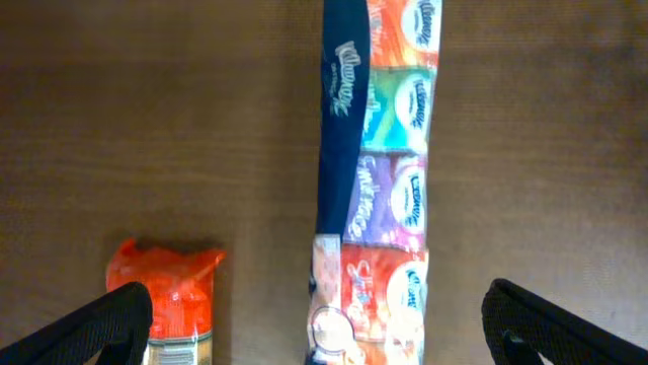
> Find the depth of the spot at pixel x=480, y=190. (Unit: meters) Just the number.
0.240
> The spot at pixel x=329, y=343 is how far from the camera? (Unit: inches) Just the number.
7.4
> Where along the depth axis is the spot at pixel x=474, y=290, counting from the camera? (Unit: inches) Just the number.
9.3
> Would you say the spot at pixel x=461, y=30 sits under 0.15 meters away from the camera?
No
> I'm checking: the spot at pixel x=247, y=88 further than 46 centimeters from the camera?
No
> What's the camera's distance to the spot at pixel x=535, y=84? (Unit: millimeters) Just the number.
239
